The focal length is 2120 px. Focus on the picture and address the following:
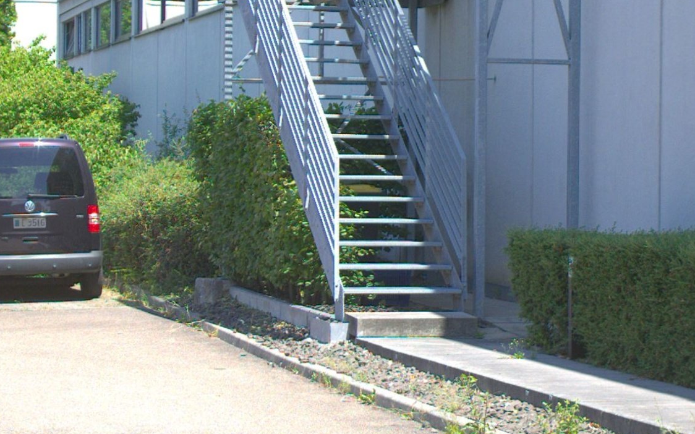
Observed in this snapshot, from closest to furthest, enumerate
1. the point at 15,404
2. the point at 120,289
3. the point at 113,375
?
the point at 15,404 → the point at 113,375 → the point at 120,289

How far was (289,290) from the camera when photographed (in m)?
21.0

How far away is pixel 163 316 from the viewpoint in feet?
71.2

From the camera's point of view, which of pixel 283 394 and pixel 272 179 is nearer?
pixel 283 394

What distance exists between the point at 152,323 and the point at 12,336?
5.53 feet

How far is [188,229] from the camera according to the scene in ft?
77.1

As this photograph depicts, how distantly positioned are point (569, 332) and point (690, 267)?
2.62 metres

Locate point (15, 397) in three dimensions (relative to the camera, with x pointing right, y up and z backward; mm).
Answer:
(-2332, -1258, -14821)

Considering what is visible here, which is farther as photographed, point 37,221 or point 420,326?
point 37,221

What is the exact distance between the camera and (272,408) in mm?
14107

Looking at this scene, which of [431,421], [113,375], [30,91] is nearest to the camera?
[431,421]

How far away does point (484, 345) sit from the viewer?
1643 cm

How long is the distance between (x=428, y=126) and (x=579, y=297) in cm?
404

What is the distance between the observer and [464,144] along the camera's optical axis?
58.1 ft

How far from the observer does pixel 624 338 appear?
566 inches

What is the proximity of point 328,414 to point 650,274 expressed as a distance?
7.48 ft

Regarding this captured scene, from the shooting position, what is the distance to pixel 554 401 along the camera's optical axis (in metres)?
12.7

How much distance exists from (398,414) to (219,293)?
26.5 feet

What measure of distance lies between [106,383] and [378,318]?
7.46 feet

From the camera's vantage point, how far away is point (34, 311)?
2245cm

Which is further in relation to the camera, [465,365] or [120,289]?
[120,289]

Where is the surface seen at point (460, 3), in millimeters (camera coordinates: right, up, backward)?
(1157, 2179, -21776)

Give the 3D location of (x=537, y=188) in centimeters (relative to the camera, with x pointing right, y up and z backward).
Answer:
(175, 26, -1963)
